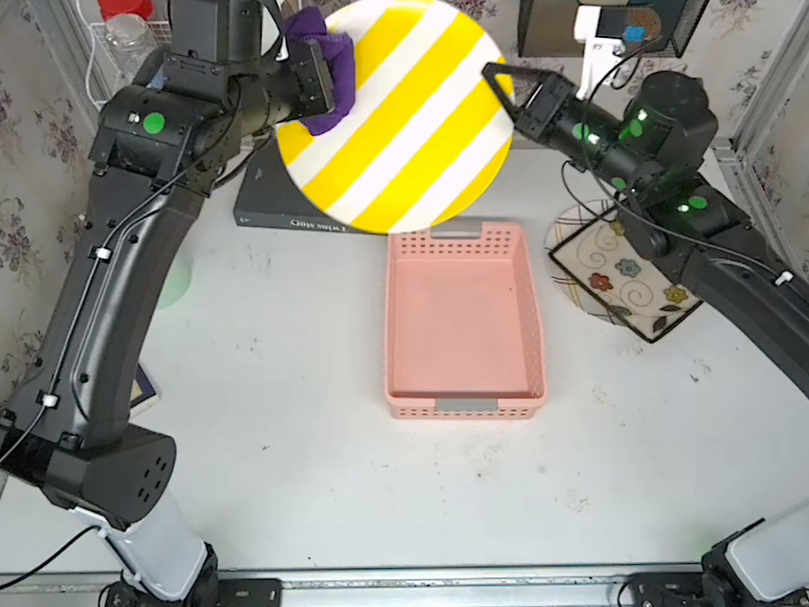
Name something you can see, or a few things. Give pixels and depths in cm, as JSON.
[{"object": "pink plastic basket", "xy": [452, 285], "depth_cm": 103.8}]
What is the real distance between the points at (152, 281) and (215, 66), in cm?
15.8
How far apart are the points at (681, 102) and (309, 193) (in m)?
0.368
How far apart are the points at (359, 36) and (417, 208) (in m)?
0.194
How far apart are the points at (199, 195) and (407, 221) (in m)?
0.258
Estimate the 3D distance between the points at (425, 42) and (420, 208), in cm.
17.5
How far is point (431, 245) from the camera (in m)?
1.041
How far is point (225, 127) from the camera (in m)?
0.469
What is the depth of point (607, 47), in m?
0.628
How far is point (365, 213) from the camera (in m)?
0.684
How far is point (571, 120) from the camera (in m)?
0.621
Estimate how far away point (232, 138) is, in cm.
48.3
